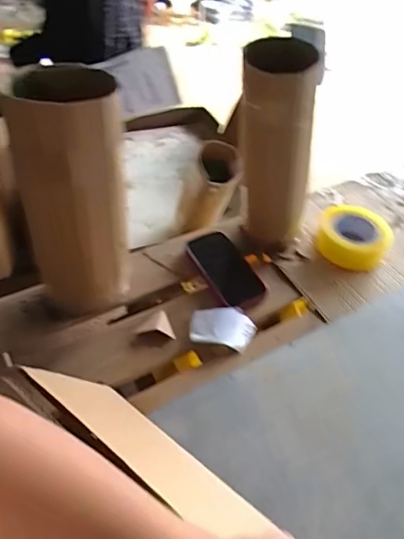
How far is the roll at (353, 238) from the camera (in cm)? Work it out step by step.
Edge pixels: (314, 238), (394, 238)
Real size: about 14.5 cm
Size in the image = 394 - 314 = 80 px
Focal length: about 460 px
Depth = focal length * real size / size in the image = 460 * 14.5 / 80 = 83.4 cm
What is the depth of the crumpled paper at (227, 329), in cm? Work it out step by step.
Edge pixels: (190, 320), (255, 334)
Real size: about 9.8 cm
Size in the image = sqrt((255 - 190)^2 + (334 - 320)^2) = 66 px
Depth = focal length * real size / size in the image = 460 * 9.8 / 66 = 68.3 cm
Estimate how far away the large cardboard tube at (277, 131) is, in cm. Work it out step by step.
Edge pixels: (284, 37), (274, 251)
Real size: about 33.8 cm
Size in the image = sqrt((284 - 274)^2 + (251 - 37)^2) = 214 px
Depth = focal length * real size / size in the image = 460 * 33.8 / 214 = 72.7 cm
